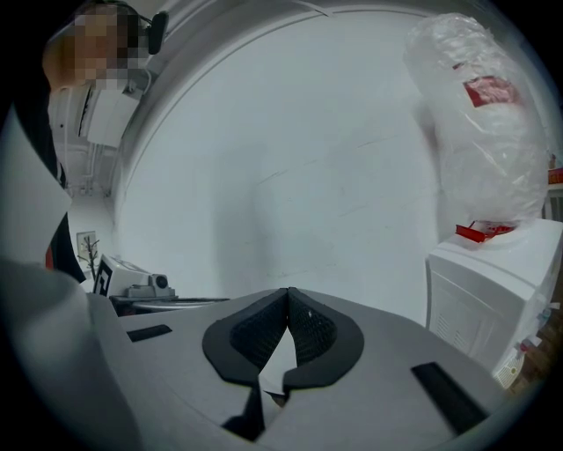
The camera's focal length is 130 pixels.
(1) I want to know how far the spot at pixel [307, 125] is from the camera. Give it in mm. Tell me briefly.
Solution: The z-distance from the camera to the spot at pixel [307, 125] is 330 mm.
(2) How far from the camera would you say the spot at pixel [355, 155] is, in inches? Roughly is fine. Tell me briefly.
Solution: Measured from the camera, the spot at pixel [355, 155] is 12 in away.
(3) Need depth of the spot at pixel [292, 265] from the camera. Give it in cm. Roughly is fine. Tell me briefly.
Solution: The spot at pixel [292, 265] sits 37 cm from the camera.
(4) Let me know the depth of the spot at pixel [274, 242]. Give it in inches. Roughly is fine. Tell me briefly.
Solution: From where the picture was taken, the spot at pixel [274, 242] is about 15 in away.
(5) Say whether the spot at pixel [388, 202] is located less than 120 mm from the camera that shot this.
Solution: No.
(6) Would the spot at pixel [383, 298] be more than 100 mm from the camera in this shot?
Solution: Yes.
